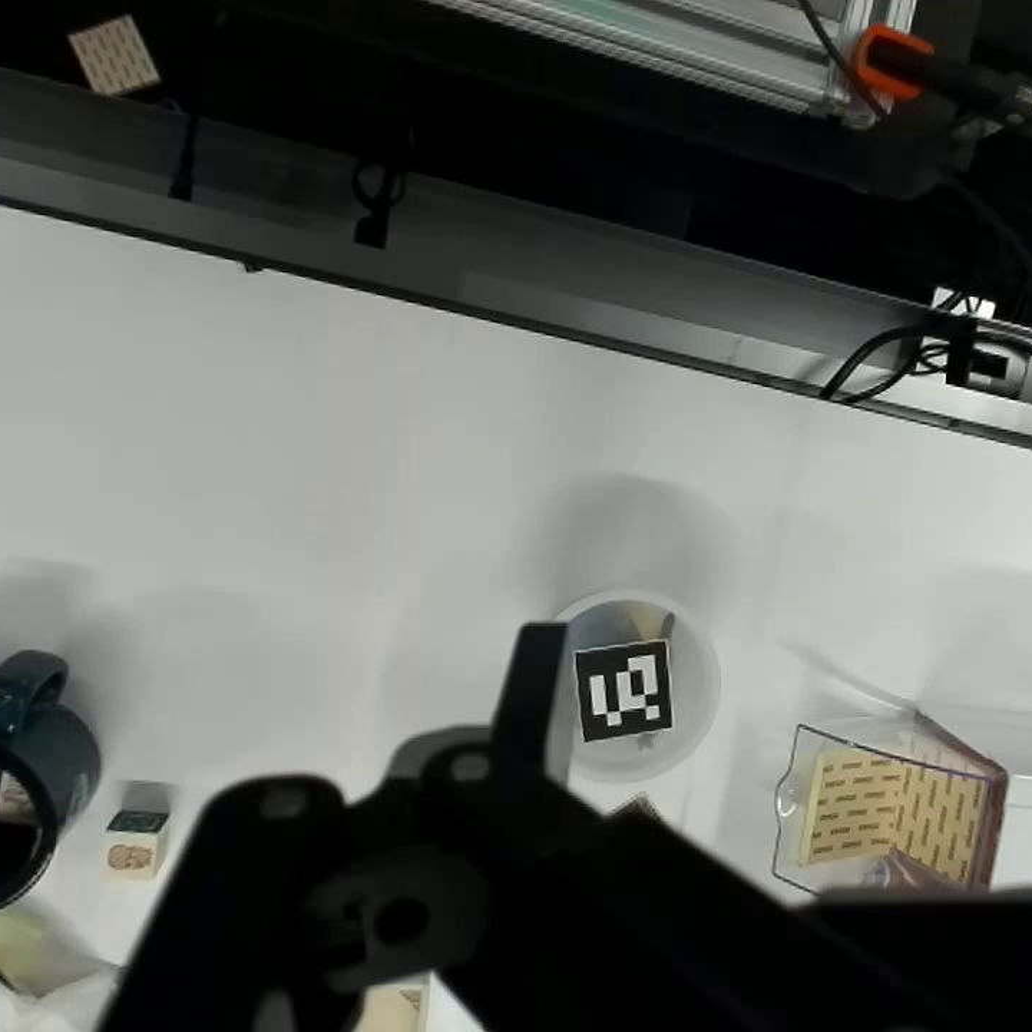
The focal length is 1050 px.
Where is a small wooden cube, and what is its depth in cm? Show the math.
Location: (136, 829)
Edges: (129, 878), (138, 809)
Size in the image = √((138 − 129)² + (878 − 809)²) = 70 px
True size ≈ 3.9 cm
Distance from the camera = focal length × true size ÷ size in the image = 1050 × 3.9 ÷ 70 = 58.5 cm
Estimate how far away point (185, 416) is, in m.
0.623
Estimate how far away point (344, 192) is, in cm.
71.4
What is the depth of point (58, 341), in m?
0.604
